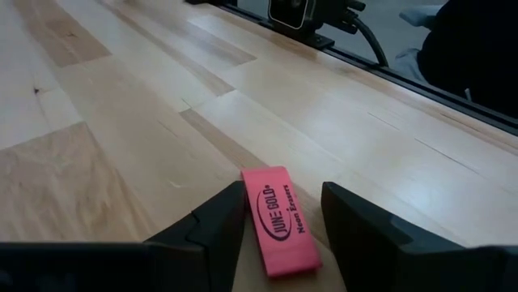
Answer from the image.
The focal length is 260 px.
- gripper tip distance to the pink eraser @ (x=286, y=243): 22mm
